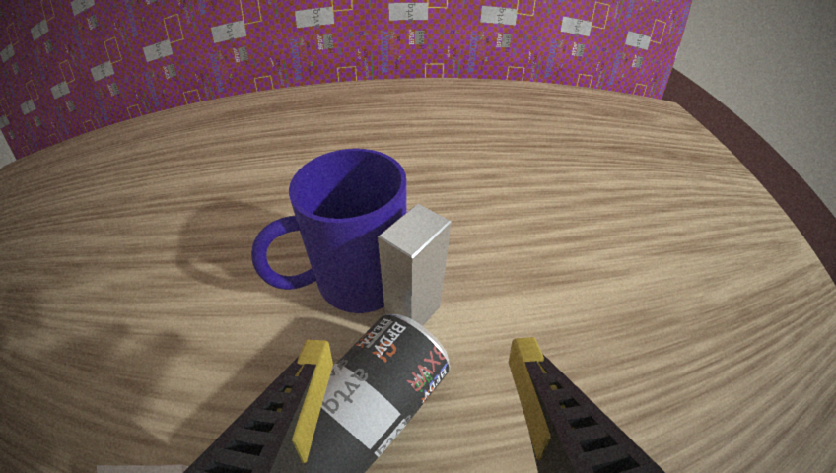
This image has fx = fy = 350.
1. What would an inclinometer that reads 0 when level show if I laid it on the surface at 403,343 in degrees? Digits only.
5
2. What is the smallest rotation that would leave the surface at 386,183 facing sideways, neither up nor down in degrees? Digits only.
0
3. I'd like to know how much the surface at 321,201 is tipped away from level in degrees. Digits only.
90
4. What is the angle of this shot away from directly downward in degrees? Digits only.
43
